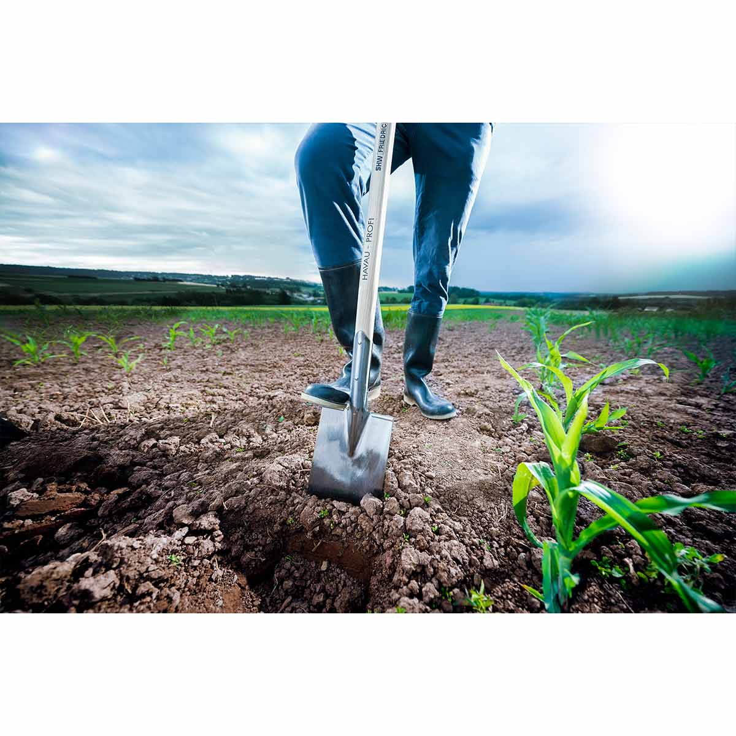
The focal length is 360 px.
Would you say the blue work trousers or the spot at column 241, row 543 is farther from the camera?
blue work trousers
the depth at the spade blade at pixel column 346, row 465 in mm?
813
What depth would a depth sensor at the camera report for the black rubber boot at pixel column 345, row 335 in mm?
1100
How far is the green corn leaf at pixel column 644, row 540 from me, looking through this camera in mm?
475
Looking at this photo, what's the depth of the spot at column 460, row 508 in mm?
761
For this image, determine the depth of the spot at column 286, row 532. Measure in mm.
724
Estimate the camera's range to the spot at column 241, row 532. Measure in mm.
713
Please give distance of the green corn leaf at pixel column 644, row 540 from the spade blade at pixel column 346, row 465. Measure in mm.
531
